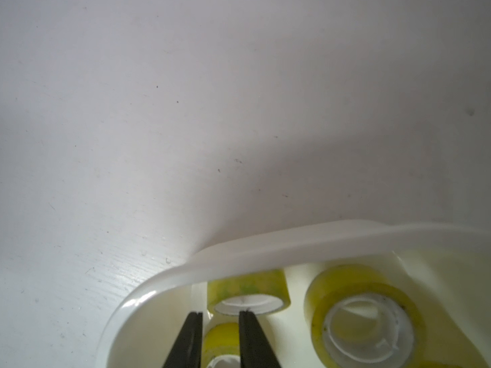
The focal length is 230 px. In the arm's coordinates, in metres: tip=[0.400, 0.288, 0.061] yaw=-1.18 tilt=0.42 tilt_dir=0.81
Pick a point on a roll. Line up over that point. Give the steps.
Roll: pixel (220, 346)
Where the gripper would land: (232, 273)
Error right in the picture: about -0.005 m
Error up in the picture: about -0.035 m
Picture right, in the arm's axes = (cos(yaw), sin(yaw)) = (cos(-1.18), sin(-1.18)) = (0.381, -0.925)
Picture up, in the arm's axes = (-sin(yaw), cos(yaw)) = (0.925, 0.381)
Move = error right * picture right + error up * picture up = -0.005 * (0.381, -0.925) + (-0.035) * (0.925, 0.381) = (-0.034, -0.009) m
Target = tip + move = (0.400, 0.288) + (-0.034, -0.009) = (0.366, 0.279) m
Length of the move = sqrt((-0.034)^2 + (-0.009)^2) = 0.035 m
Lined up already (within 0.02 m)? 0.035 >= 0.02, so no
